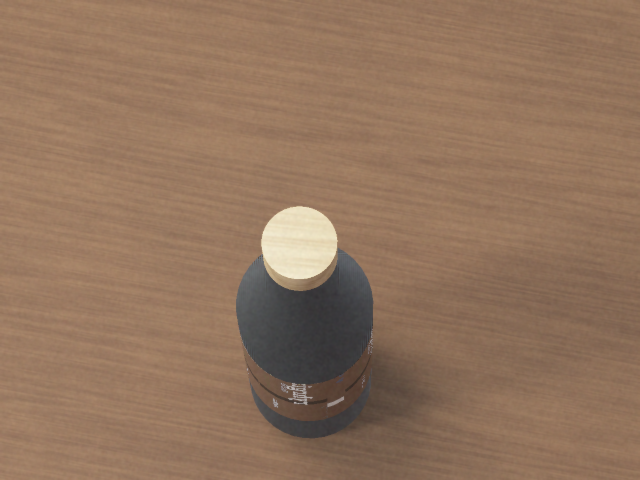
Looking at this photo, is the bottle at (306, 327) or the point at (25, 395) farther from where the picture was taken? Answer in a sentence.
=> Looking at the bottle at (306, 327) and the point at (25, 395), the one further back is the point at (25, 395).
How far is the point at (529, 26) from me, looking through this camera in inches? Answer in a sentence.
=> Along the camera's viewing axis, the point at (529, 26) is 45.0 inches out.
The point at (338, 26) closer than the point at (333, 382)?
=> no
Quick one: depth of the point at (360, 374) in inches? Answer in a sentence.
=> The photo places the point at (360, 374) at a depth of 39.6 inches.
